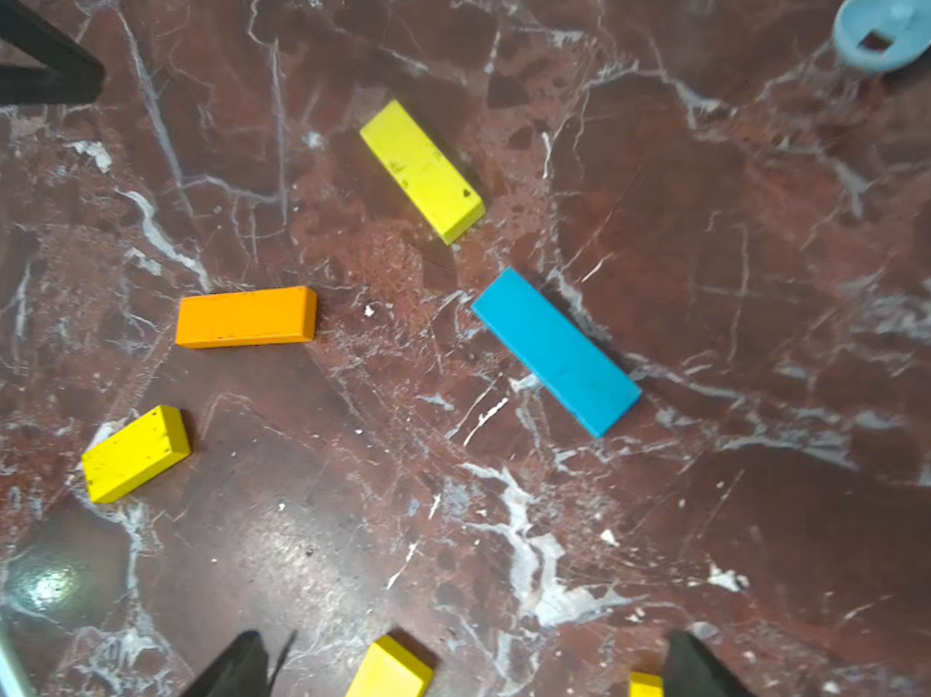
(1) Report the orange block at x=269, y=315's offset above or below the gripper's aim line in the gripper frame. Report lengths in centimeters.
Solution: 2.1 down
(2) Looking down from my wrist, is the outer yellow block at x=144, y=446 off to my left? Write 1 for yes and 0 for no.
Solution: 1
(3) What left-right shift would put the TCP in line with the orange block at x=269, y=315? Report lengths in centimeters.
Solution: 11.4 to the left
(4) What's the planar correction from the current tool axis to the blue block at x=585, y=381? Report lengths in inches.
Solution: 2.3 to the right; 1.1 down
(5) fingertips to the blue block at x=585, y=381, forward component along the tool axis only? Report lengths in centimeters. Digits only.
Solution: 15.1
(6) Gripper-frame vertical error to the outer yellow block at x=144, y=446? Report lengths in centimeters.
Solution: 8.6 down
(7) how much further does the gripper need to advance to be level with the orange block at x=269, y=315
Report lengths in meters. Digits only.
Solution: 0.215
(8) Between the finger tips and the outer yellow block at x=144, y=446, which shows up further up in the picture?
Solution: the outer yellow block at x=144, y=446
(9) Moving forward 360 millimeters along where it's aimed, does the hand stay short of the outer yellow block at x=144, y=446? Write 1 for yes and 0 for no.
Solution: 0
